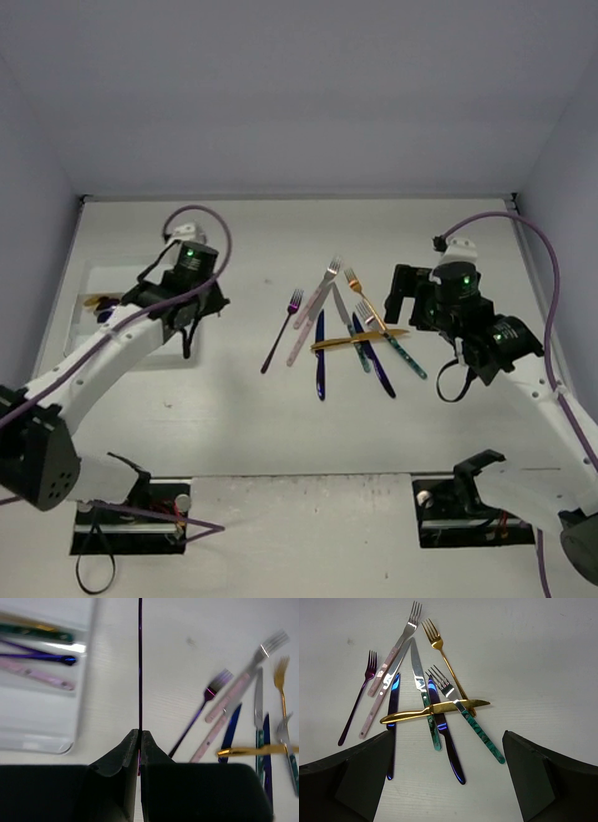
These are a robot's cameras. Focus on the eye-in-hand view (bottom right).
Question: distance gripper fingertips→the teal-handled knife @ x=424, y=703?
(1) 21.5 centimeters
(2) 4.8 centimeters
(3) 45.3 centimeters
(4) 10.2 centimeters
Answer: (1) 21.5 centimeters

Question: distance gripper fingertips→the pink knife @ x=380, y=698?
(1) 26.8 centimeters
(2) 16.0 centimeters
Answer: (1) 26.8 centimeters

